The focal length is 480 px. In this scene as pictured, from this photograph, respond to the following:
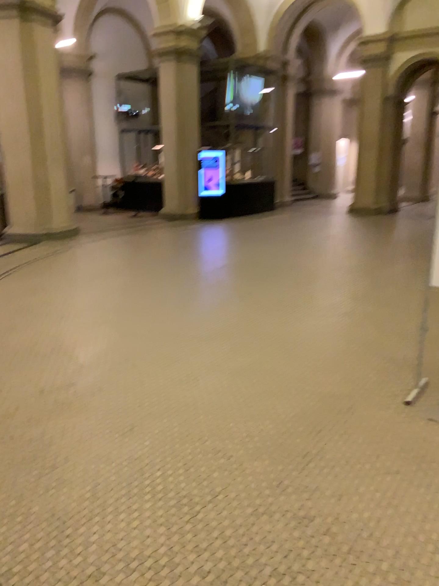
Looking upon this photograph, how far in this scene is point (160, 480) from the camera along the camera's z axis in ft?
7.62

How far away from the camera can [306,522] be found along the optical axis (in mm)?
2062

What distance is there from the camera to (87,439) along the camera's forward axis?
2.66m

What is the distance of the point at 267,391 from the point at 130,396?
35.4 inches

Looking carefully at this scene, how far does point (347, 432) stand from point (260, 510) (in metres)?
0.82

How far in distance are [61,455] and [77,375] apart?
969mm

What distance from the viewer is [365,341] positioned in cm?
403

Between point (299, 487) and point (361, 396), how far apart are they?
3.43 feet

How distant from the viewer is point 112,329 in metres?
4.36

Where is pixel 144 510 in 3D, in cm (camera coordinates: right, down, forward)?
(-33, 98, 213)

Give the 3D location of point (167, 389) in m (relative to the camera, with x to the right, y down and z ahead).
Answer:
(-0.35, 0.68, 3.24)

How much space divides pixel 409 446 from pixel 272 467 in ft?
2.55

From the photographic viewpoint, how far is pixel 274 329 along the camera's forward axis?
4.33 metres

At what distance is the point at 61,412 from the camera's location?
9.69ft

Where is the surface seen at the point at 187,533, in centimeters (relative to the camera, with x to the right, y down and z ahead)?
(-13, 102, 200)

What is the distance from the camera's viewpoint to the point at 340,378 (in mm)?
3395

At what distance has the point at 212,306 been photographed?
16.3 ft

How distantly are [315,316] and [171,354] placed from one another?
1.57 m
